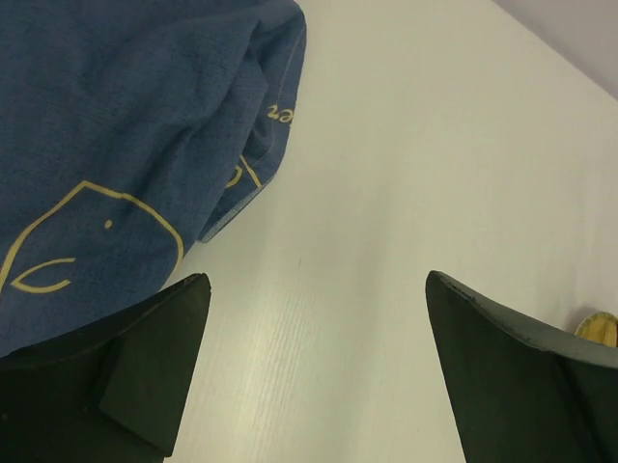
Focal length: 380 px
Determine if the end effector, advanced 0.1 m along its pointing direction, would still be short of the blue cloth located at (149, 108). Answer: Yes.
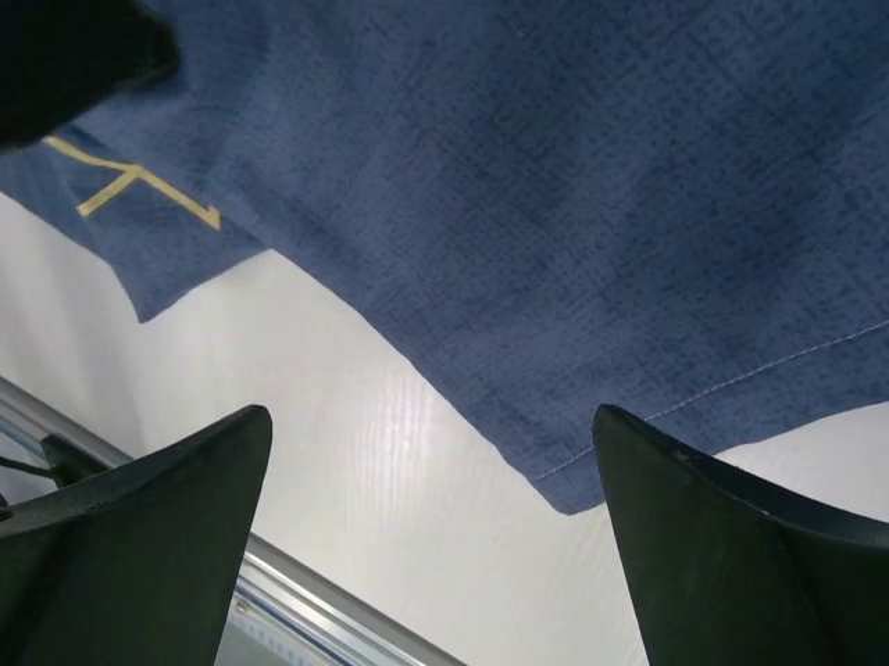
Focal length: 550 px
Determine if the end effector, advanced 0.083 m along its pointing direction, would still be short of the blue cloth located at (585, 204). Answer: No.
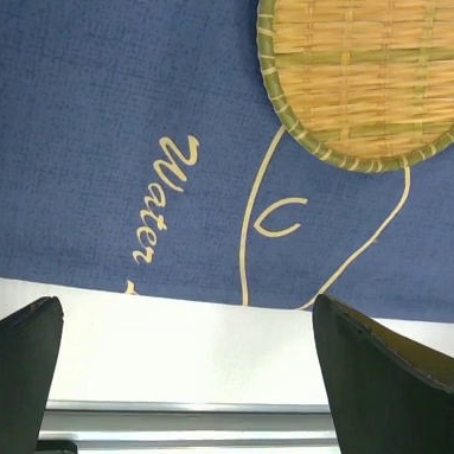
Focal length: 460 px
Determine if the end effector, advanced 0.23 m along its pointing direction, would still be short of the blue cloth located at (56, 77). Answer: No.
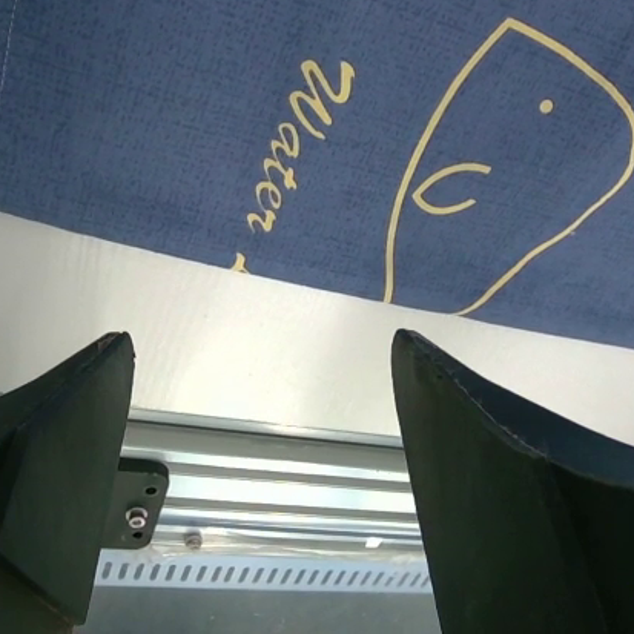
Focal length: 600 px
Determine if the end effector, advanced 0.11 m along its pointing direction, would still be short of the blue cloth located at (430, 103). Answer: Yes.
